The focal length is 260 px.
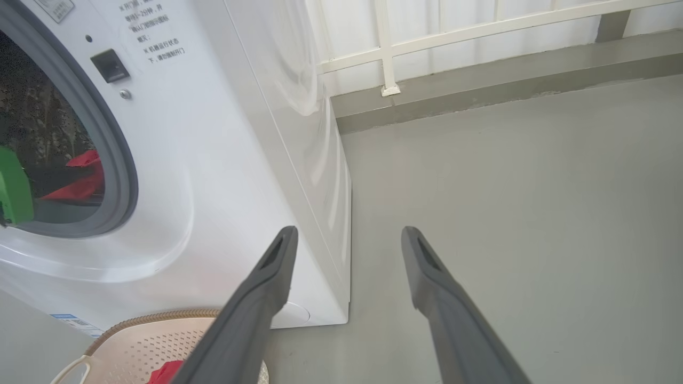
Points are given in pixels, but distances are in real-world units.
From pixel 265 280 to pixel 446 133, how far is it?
956 millimetres

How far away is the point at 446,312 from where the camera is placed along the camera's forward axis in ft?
0.23

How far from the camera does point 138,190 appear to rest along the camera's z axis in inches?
11.59

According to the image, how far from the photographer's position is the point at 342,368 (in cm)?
43.7

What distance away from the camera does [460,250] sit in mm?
546

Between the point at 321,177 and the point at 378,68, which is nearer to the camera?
the point at 321,177

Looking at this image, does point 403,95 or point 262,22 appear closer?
point 262,22

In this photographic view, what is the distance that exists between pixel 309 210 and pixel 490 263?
386 mm

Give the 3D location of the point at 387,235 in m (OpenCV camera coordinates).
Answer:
(0.112, 0.051, 0.628)

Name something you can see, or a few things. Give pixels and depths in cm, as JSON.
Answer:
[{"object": "white railing", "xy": [384, 48], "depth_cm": 96.6}]

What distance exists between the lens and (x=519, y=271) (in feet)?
1.57

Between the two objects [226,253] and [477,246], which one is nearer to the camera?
[226,253]

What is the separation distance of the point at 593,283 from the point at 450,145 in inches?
21.24

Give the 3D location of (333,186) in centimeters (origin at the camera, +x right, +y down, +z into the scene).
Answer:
(-1.5, -5.5, 50.9)

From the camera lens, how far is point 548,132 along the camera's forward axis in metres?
0.76

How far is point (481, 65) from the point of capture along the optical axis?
105.7 cm

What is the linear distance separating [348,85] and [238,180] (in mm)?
1020

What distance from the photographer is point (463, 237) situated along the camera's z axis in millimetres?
569
